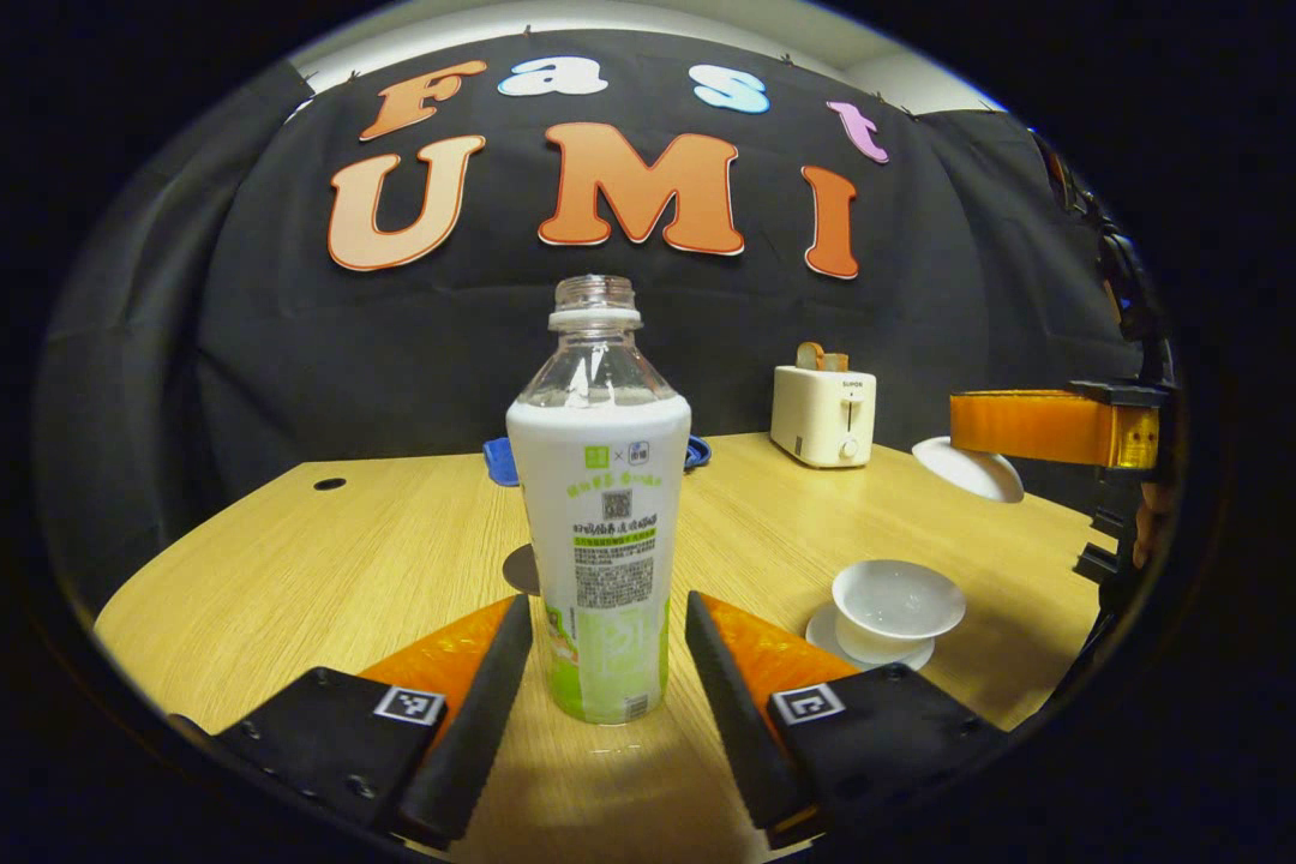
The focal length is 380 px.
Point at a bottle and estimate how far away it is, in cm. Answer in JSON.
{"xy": [597, 418], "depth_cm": 9.5}
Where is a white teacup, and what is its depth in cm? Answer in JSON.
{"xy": [900, 601], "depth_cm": 15.2}
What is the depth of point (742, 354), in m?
0.63
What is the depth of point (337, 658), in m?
0.15
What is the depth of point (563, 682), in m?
0.13
